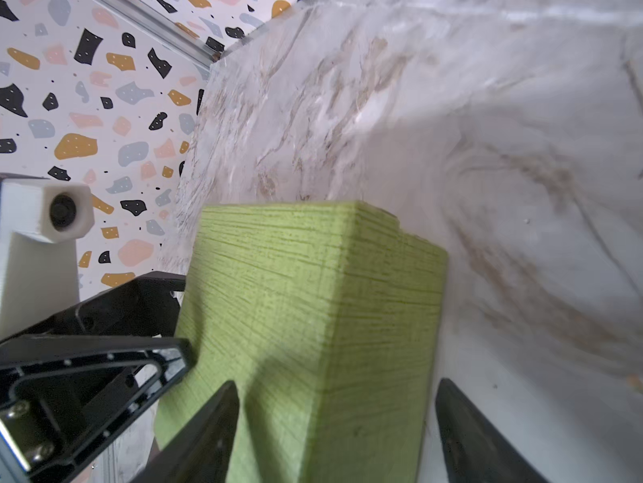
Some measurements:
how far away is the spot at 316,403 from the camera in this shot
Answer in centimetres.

Its depth is about 7.6 cm.

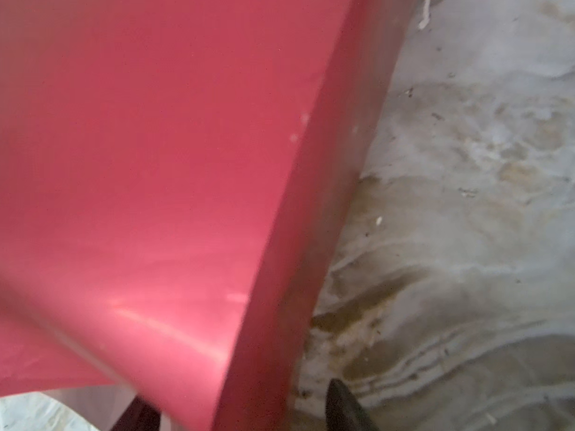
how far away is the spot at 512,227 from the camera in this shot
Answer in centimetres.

Its depth is about 10.8 cm.

